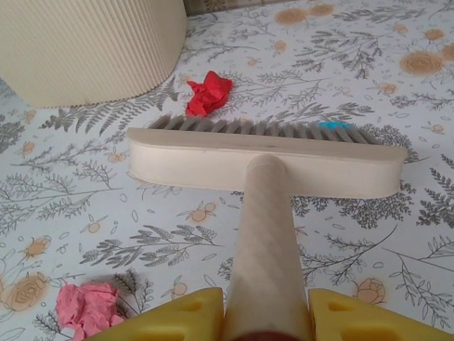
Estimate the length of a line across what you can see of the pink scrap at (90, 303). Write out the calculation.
Actual size ≈ 4.3 cm
Opposite edges: (57, 319), (118, 292)
Size in the image = √((118 - 57)² + (319 - 292)²) = 67 px
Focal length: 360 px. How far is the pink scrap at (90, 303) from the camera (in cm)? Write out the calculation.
Distance = focal length × actual size / size in the image = 360 × 4.3 / 67 = 23.1 cm
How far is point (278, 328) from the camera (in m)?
0.08
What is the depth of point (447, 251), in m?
0.24
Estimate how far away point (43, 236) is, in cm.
30.2
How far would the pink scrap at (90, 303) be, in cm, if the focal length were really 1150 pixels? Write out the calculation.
Distance = focal length × actual size / size in the image = 1150 × 4.3 / 67 = 73.8 cm
